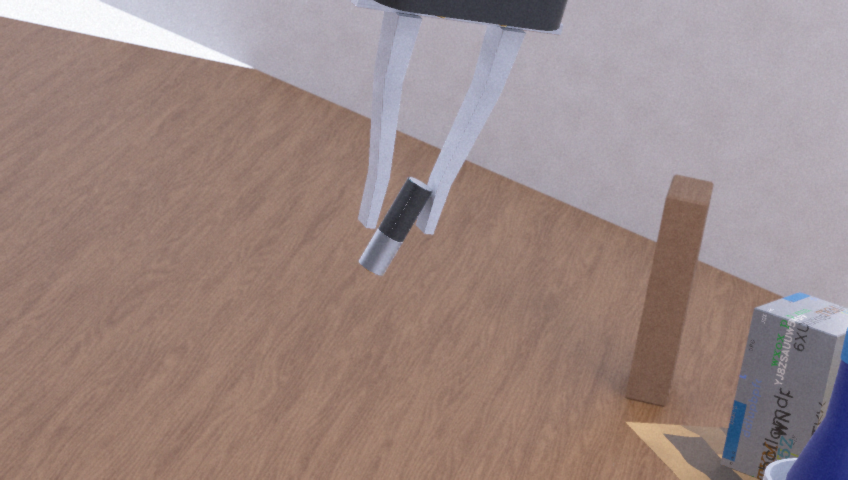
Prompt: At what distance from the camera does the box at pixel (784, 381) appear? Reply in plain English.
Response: 2.02 metres from the camera.

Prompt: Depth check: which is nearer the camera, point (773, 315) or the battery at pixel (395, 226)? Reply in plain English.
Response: The nearer one is the battery at pixel (395, 226).

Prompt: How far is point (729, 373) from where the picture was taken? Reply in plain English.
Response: Somewhere near 4.94 metres.

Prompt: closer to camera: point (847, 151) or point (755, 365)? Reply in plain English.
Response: Point (755, 365) sits closer.

